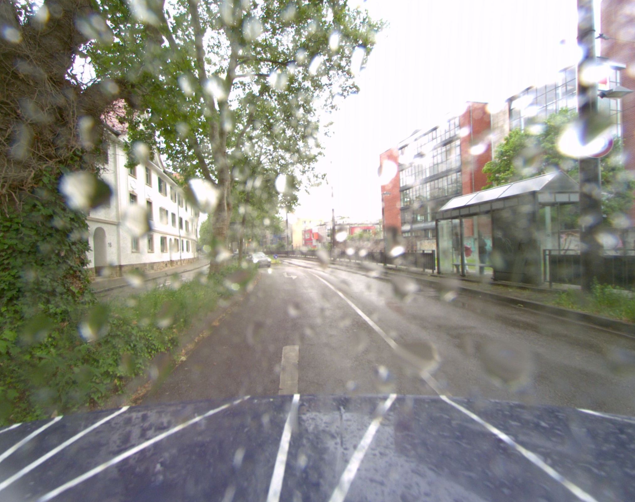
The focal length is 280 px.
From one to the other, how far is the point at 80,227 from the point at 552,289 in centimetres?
1069

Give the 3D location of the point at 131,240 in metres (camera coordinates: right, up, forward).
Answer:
(-14.12, 0.82, 20.45)

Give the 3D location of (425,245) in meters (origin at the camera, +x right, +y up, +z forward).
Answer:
(10.65, 0.49, 29.59)

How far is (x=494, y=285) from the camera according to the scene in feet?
30.7

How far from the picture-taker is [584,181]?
921 inches

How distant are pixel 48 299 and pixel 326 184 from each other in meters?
16.5

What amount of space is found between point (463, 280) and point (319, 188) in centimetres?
1048

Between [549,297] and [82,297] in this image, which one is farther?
[549,297]

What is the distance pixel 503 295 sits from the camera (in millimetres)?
8433

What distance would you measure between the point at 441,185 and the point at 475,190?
5.19 m

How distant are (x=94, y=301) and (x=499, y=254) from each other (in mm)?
10237

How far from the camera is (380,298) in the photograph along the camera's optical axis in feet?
29.8

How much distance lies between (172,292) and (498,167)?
1208 inches

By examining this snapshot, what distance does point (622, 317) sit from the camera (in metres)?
5.43

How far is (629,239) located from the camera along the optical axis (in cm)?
1382

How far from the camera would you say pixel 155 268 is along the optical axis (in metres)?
24.9

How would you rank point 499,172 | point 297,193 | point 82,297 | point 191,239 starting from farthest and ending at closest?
1. point 191,239
2. point 499,172
3. point 297,193
4. point 82,297

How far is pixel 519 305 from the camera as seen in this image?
7.23 meters

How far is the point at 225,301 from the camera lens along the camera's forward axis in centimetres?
769

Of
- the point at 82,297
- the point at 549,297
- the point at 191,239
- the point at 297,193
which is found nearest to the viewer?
the point at 82,297

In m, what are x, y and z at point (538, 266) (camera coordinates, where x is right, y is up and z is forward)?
(5.85, -0.42, 8.11)

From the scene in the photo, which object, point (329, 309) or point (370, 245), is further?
point (370, 245)

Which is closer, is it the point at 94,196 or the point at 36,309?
the point at 36,309
